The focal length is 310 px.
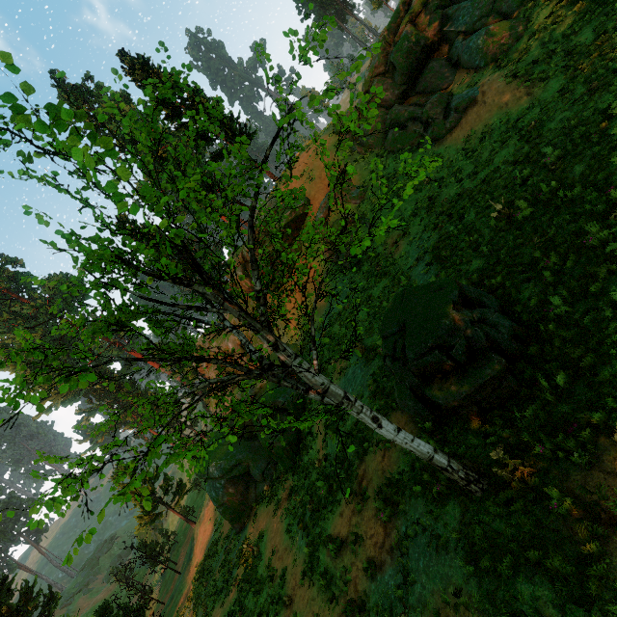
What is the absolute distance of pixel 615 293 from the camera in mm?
6422

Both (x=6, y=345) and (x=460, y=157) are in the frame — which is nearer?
(x=460, y=157)

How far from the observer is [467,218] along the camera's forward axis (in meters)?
12.5

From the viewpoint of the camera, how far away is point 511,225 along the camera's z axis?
10.1 meters

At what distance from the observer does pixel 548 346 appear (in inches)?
277

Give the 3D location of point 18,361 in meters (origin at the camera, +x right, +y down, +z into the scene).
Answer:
(-3.11, 0.56, 3.31)

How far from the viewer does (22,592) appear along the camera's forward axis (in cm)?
3403

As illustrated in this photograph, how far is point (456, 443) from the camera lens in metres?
7.68

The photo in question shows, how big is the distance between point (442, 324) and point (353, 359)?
7.17 m

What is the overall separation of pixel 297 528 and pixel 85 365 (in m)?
13.5

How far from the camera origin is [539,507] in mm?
5605

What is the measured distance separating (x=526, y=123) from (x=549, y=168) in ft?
10.8

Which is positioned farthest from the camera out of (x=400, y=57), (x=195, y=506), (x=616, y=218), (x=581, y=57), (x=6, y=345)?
(x=6, y=345)

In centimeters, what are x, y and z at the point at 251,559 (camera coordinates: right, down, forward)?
(-320, 1399, 1719)

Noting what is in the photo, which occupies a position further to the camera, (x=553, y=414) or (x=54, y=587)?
(x=54, y=587)

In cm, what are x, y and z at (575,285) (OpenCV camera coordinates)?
(626, -53, 724)

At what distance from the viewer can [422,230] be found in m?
14.8

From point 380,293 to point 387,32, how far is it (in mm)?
16044

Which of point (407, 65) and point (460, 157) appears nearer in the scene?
point (460, 157)

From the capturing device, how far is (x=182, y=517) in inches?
1394

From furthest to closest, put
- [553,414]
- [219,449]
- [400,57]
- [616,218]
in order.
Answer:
[219,449], [400,57], [616,218], [553,414]

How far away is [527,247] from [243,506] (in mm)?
22948

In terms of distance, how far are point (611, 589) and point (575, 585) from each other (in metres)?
0.44
